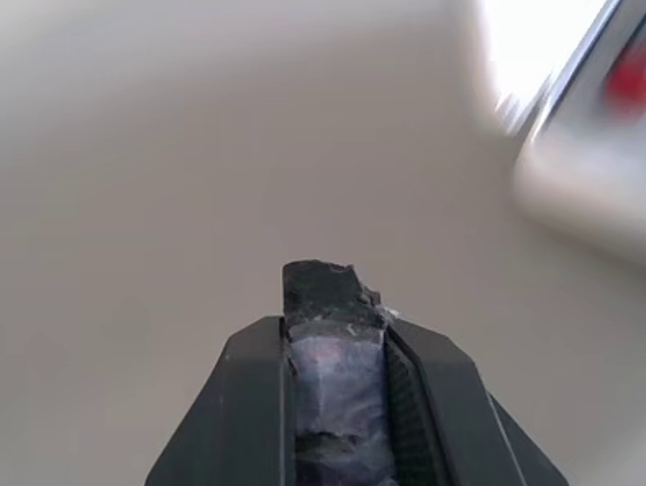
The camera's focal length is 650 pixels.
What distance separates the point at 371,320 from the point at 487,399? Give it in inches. 0.8 in.
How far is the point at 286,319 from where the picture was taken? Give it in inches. 3.5 in.
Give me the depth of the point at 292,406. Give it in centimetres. 7.1 cm.
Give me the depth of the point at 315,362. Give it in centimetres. 8.0 cm.
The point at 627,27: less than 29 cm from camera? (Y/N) Y.
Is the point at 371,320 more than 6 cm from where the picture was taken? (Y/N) Y.
